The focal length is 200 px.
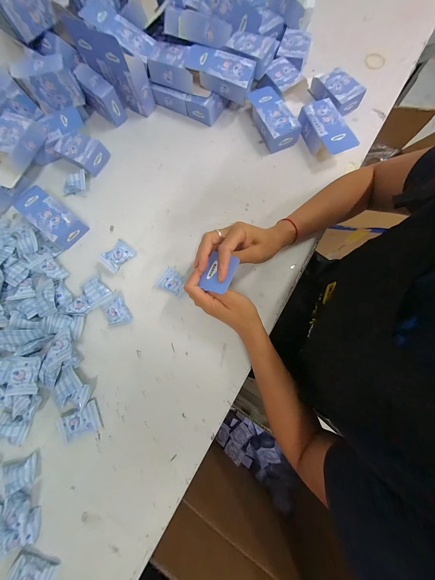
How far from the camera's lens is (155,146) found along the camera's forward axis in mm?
443

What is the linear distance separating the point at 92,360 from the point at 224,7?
2.424 ft

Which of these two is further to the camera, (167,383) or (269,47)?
(269,47)

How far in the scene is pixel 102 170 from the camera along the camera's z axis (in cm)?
43.2

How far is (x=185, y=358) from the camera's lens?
345mm

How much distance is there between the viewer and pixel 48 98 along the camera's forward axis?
0.402 m

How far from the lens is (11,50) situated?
1.233 ft

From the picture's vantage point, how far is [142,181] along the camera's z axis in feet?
1.406

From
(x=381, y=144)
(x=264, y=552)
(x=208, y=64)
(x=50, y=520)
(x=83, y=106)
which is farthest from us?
(x=381, y=144)

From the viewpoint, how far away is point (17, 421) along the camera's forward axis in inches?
12.64

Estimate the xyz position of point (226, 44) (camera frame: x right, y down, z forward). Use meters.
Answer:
(0.018, -0.493, 0.395)

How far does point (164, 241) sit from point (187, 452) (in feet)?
1.225

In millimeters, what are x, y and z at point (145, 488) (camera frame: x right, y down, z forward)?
(-111, 308, 306)

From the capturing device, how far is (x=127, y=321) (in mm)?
357

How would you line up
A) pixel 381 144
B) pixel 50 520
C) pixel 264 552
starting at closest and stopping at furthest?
pixel 50 520
pixel 264 552
pixel 381 144

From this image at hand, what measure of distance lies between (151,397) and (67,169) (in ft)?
1.720

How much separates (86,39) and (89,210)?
302 millimetres

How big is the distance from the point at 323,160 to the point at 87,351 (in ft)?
1.973

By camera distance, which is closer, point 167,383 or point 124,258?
point 167,383

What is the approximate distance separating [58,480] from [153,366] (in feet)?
0.732

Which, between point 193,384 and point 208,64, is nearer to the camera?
point 193,384

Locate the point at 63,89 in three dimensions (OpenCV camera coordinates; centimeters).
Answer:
(-31.0, -40.2, 39.5)

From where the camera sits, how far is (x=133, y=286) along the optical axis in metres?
0.374
